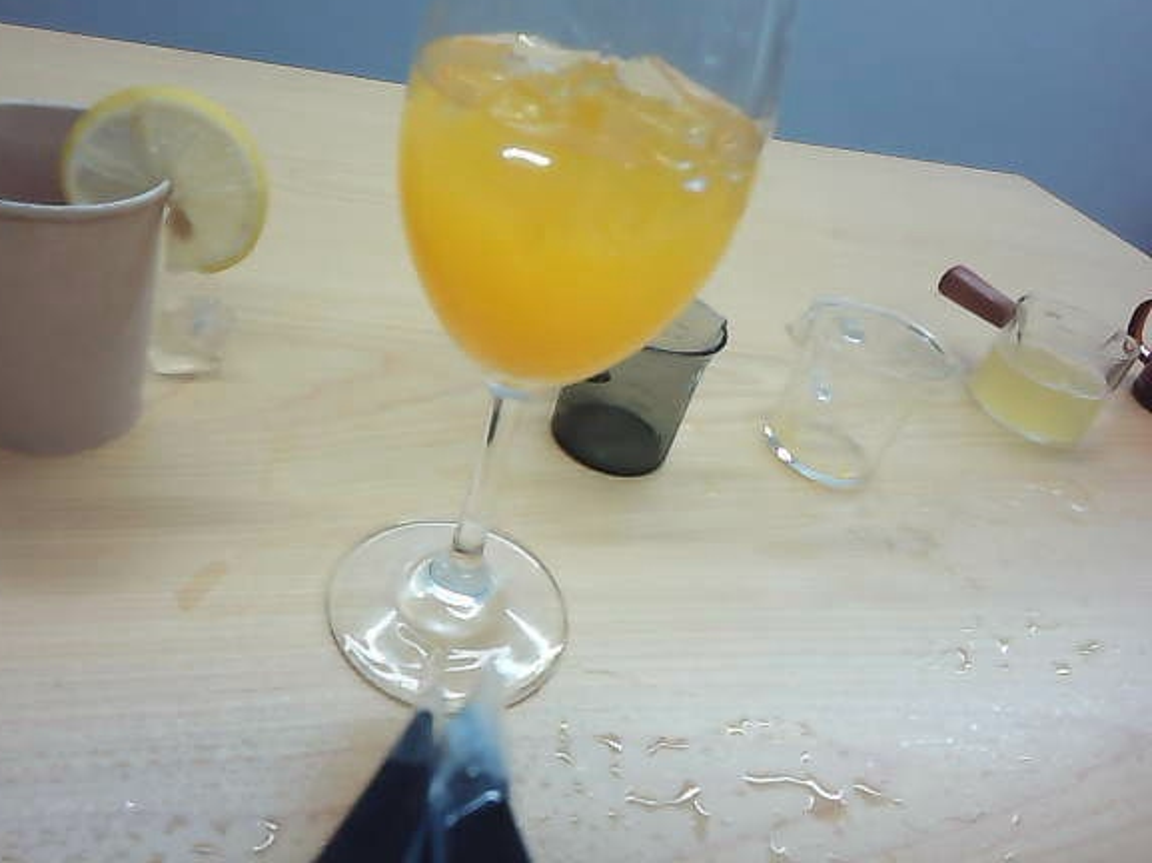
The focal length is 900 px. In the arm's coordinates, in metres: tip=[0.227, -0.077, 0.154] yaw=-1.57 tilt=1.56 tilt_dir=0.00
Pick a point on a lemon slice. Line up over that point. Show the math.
Lemon slice: pixel (146, 134)
Going straight down, the gripper lands: below the image
Offset right in the image ≈ -0.104 m
Offset up in the image ≈ 0.202 m
Image right, in the arm's axes = (cos(yaw), sin(yaw)) = (cos(-1.57), sin(-1.57)) = (0.001, -1.000)
Image up, in the arm's axes = (-sin(yaw), cos(yaw)) = (1.000, 0.001)
Move = offset right · image right + offset up · image up = -0.104 · (0.001, -1.000) + 0.202 · (1.000, 0.001) = (0.202, 0.104) m
Goal = tip + move = (0.227, -0.077) + (0.202, 0.104) = (0.429, 0.027) m
Distance to move = √(0.202² + 0.104²) = 0.227 m
Lined up already (within 0.02 m)? 0.227 ≥ 0.02, so no
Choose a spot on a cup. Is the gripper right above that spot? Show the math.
Cup: pixel (40, 278)
Going straight down, the gripper lands: below the image
Offset right in the image ≈ -0.121 m
Offset up in the image ≈ 0.169 m
Image right, in the arm's axes = (cos(yaw), sin(yaw)) = (cos(-1.57), sin(-1.57)) = (0.001, -1.000)
Image up, in the arm's axes = (-sin(yaw), cos(yaw)) = (1.000, 0.001)
Move = offset right · image right + offset up · image up = -0.121 · (0.001, -1.000) + 0.169 · (1.000, 0.001) = (0.169, 0.121) m
Goal = tip + move = (0.227, -0.077) + (0.169, 0.121) = (0.396, 0.044) m
Distance to move = √(0.169² + 0.121²) = 0.208 m
Lined up (within 0.02 m)? 0.208 ≥ 0.02, so no
